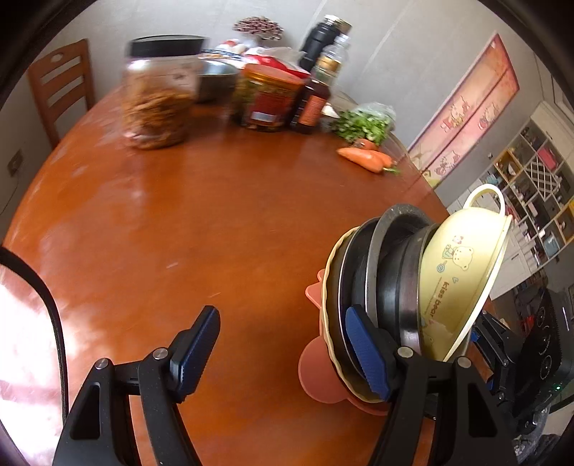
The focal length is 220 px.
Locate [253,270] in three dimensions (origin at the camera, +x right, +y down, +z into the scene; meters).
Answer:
(-0.026, 0.017, 0.178)

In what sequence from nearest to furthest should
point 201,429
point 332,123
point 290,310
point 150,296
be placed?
point 201,429 < point 150,296 < point 290,310 < point 332,123

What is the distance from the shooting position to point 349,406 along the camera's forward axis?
140 mm

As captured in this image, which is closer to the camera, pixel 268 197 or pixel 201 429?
pixel 201 429

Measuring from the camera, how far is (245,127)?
0.301 m

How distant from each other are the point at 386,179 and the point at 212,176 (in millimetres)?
336

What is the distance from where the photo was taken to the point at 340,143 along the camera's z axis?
0.397 metres

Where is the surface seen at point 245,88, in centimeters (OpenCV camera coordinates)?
(-5.8, -23.8, 25.4)

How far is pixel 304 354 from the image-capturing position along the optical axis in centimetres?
15.4

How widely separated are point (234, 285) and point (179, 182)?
0.405 feet

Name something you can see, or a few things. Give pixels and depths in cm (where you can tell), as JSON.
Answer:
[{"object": "wooden chair", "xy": [61, 86]}, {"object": "pink plate", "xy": [318, 373], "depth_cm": 14.9}, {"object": "red tub", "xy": [269, 96], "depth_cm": 26.2}, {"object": "cream plate", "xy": [328, 298]}, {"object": "steel bowl", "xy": [215, 77], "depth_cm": 26.2}, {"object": "round wooden table", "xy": [215, 222], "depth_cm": 19.0}]

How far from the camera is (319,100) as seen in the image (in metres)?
0.299

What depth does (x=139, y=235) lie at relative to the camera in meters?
0.154

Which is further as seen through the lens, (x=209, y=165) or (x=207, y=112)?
(x=207, y=112)

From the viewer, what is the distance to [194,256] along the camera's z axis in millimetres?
165

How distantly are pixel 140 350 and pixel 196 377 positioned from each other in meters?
0.073

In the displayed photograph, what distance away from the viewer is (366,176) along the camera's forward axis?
0.354m
